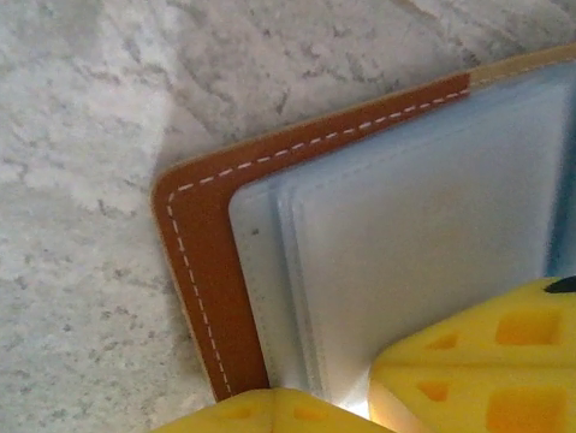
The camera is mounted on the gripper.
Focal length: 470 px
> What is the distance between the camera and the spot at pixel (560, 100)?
About 9.5 cm from the camera.
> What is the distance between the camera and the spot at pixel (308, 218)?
About 7.4 cm from the camera.
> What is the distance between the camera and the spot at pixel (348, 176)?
About 7.5 cm from the camera.
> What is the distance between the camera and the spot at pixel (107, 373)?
About 7.4 cm from the camera.
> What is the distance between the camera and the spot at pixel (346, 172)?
About 7.5 cm from the camera.
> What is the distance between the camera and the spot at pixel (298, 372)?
About 8.7 cm from the camera.
